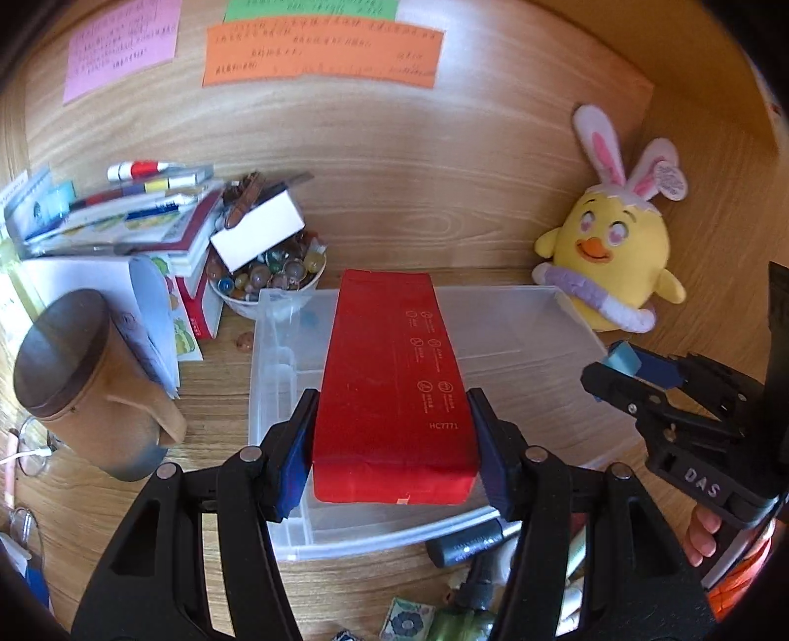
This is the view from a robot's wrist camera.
Camera depth of the red box at x=395, y=437 relative to the yellow plush chick: closer.
The answer for where the red box at x=395, y=437 is vertically in the image relative to the yellow plush chick is down.
Horizontal move in the image needed to bring the red box at x=395, y=437 to the yellow plush chick: right.
